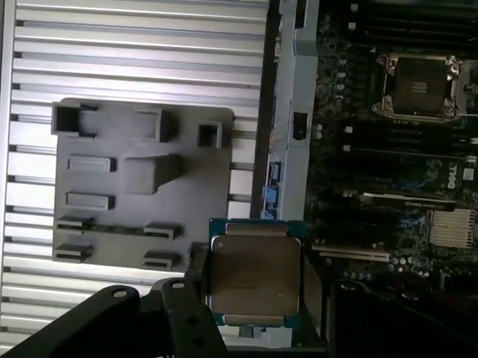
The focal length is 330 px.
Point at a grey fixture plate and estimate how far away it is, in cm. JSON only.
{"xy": [141, 186], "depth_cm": 27.2}
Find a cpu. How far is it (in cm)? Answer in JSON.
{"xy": [256, 272], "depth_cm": 15.7}
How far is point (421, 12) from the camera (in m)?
0.373
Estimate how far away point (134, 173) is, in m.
0.271
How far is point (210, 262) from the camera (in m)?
0.157
